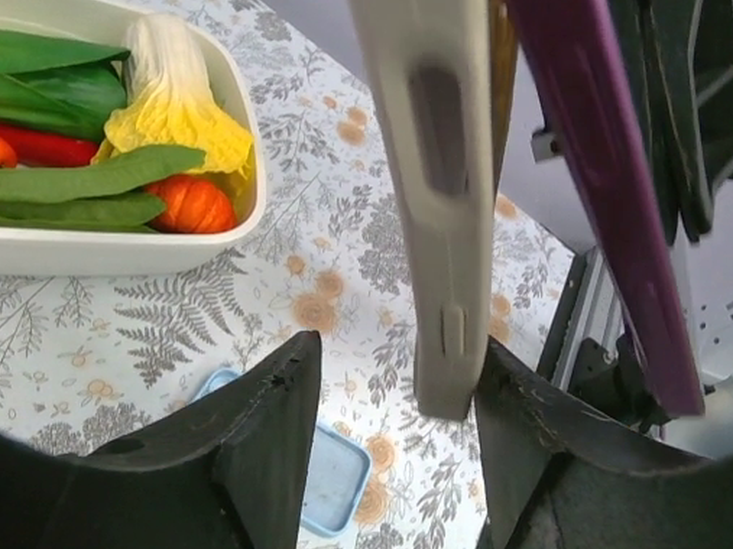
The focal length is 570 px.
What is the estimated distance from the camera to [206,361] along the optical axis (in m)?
0.467

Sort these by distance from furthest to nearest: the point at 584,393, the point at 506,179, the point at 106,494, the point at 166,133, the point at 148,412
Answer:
1. the point at 506,179
2. the point at 584,393
3. the point at 166,133
4. the point at 148,412
5. the point at 106,494

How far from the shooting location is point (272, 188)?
60.5 cm

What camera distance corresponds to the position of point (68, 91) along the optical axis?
18.42 inches

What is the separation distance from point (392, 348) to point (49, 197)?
31.7 cm

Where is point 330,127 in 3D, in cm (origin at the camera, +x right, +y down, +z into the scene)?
(-4.4, -18.3, 70.6)

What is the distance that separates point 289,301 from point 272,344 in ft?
0.166

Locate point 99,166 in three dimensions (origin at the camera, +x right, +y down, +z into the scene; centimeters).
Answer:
(-20.0, -8.1, 43.2)

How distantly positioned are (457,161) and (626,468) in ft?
0.129

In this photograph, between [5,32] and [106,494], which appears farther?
[5,32]

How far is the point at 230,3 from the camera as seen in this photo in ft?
2.486

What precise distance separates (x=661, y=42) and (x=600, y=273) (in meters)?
0.719

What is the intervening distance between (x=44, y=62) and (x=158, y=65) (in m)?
0.086

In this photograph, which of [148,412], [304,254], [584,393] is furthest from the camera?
[584,393]

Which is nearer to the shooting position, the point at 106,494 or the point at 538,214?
the point at 106,494

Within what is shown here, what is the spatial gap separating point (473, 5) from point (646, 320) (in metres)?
0.055

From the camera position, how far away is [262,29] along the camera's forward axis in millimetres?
757

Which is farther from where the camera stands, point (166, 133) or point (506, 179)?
point (506, 179)

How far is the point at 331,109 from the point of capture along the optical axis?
0.729 metres

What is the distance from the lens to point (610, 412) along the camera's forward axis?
583mm

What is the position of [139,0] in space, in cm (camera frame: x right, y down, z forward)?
(-26.8, -32.4, 67.8)

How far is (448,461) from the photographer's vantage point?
514 millimetres

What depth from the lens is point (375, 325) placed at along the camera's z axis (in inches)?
22.24
